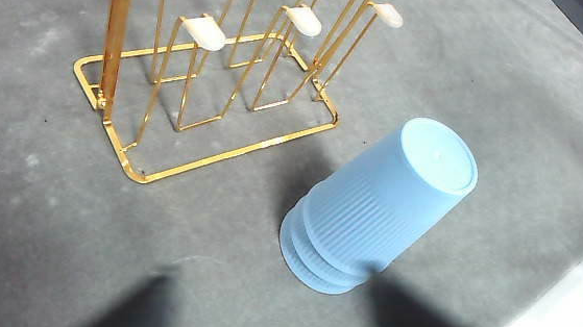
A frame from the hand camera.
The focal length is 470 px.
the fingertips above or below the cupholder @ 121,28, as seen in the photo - Below
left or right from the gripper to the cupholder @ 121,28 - Left
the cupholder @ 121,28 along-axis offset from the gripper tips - 220 millimetres
